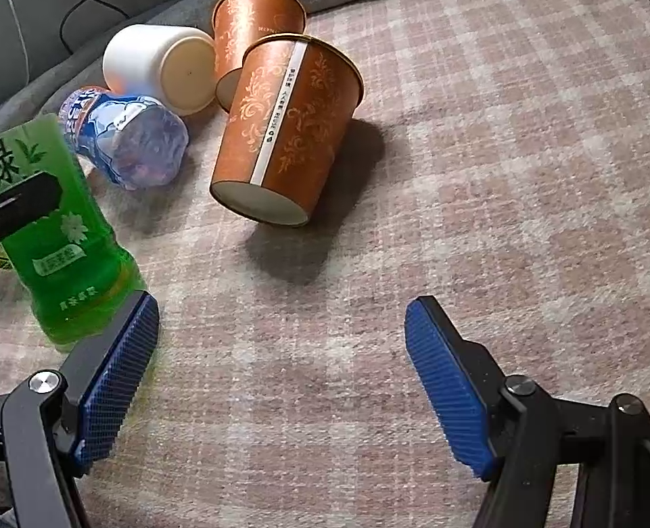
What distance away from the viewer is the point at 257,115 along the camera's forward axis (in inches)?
7.32

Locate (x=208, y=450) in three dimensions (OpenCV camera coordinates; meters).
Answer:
(-0.051, 0.090, 0.177)

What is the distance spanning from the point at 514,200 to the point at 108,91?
0.30 metres

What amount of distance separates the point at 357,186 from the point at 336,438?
0.419 feet

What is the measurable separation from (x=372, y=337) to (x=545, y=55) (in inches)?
7.99

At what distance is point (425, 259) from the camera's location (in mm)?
186

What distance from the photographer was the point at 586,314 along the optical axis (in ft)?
0.49

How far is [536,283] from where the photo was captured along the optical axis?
162mm

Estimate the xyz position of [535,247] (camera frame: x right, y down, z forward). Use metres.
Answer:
(0.094, -0.004, 0.169)

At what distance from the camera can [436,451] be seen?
148 mm

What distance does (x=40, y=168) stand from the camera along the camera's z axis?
0.15 metres

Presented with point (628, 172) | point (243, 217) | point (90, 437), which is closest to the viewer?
point (90, 437)

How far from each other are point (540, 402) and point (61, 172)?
0.20 metres

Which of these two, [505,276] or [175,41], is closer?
[505,276]

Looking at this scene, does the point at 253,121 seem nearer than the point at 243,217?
Yes

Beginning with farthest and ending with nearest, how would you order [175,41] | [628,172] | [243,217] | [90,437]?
[175,41] → [243,217] → [628,172] → [90,437]

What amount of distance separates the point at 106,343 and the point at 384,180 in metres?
0.17

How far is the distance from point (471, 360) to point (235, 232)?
6.79 inches

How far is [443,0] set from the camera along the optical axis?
273 millimetres

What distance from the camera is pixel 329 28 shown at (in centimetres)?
30.2

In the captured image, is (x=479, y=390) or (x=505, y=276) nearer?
(x=479, y=390)

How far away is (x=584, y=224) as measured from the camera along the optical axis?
164 millimetres

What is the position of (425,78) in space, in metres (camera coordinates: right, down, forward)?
(0.067, -0.115, 0.241)
